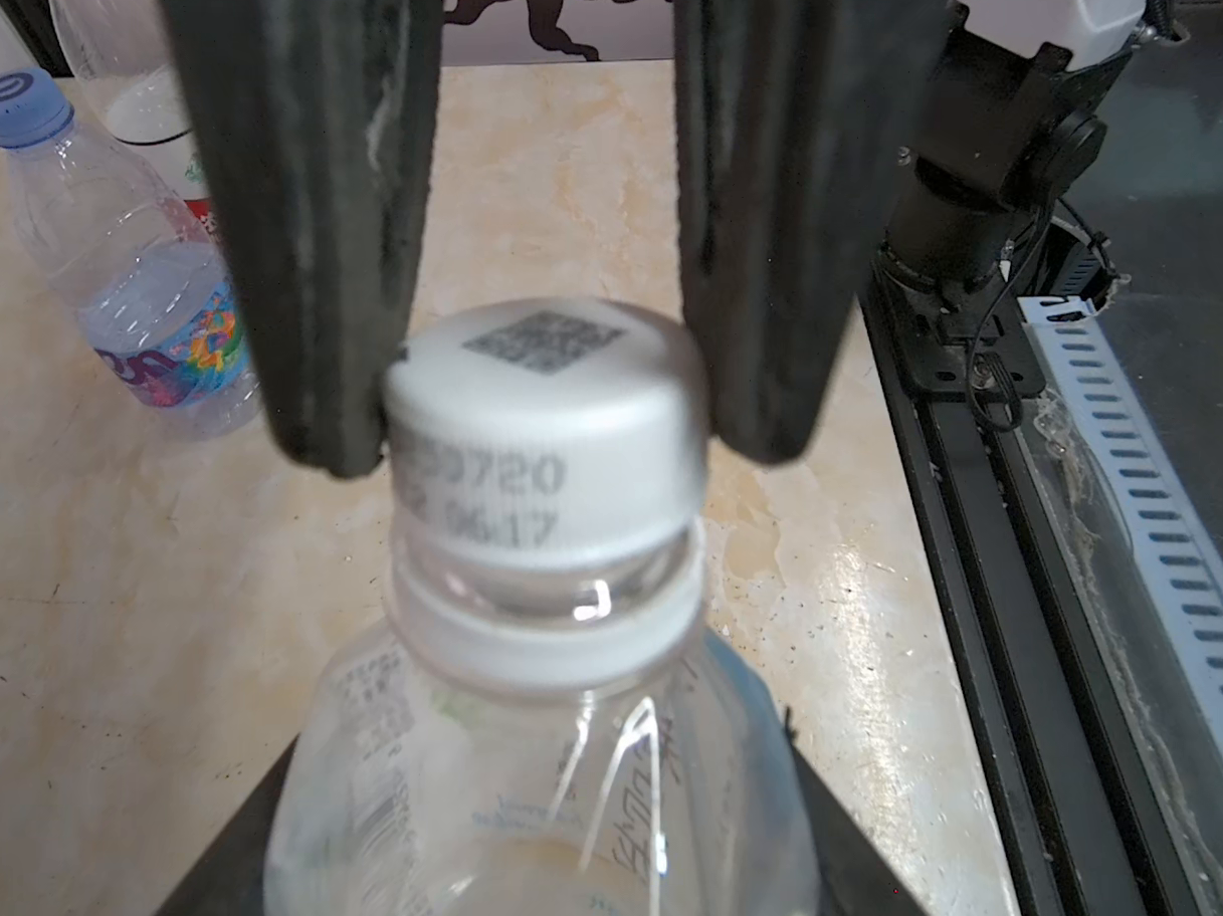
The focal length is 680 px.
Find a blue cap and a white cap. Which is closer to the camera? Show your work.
Blue cap: pixel (23, 111), depth ≈ 26.5 cm
White cap: pixel (546, 396), depth ≈ 5.7 cm
Depths: 5.7 < 26.5
Answer: white cap
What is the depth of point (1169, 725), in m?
0.28
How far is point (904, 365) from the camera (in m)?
0.39
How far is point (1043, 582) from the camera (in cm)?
32.4
